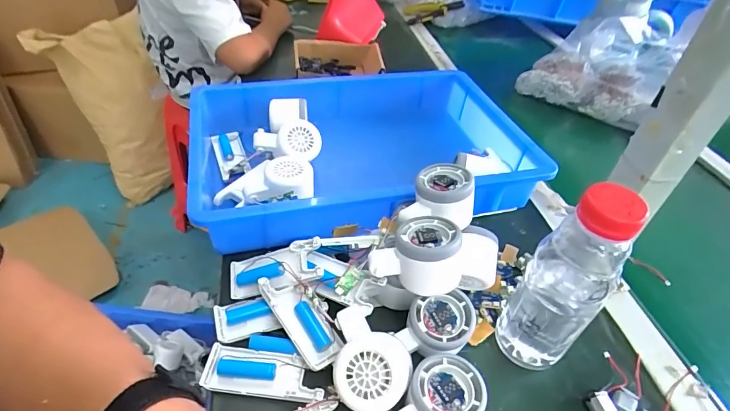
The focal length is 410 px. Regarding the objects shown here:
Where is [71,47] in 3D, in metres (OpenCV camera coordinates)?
(-0.889, -0.478, 1.248)

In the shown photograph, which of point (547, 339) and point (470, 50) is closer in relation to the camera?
point (547, 339)

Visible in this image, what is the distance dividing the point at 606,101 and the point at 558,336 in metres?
0.552

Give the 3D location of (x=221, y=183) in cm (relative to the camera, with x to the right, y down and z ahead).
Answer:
(-18.3, -2.8, 52.8)

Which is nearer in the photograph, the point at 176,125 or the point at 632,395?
the point at 632,395

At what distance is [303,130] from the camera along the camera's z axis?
529 millimetres

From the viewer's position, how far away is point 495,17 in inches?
42.14

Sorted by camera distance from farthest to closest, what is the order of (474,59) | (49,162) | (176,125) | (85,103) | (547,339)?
(49,162) > (85,103) > (176,125) > (474,59) > (547,339)

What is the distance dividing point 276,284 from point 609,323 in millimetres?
342

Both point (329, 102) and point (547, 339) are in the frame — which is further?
point (329, 102)

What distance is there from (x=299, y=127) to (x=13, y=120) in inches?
56.27

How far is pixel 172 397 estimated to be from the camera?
0.830ft

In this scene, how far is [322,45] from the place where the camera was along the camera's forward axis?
790mm

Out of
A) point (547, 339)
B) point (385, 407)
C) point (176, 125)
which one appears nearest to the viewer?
point (385, 407)

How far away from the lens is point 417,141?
0.689 meters

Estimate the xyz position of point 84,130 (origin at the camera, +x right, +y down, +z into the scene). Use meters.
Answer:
(-1.017, -0.274, 1.497)

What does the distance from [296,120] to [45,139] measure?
148.2 centimetres

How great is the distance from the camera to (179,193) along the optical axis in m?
1.344

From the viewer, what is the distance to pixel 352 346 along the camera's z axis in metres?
0.333

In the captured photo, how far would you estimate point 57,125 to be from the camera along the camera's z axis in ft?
4.900

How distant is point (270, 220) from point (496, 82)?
83.2cm

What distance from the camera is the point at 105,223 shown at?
141.6 centimetres

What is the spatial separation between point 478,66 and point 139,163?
1.186 m
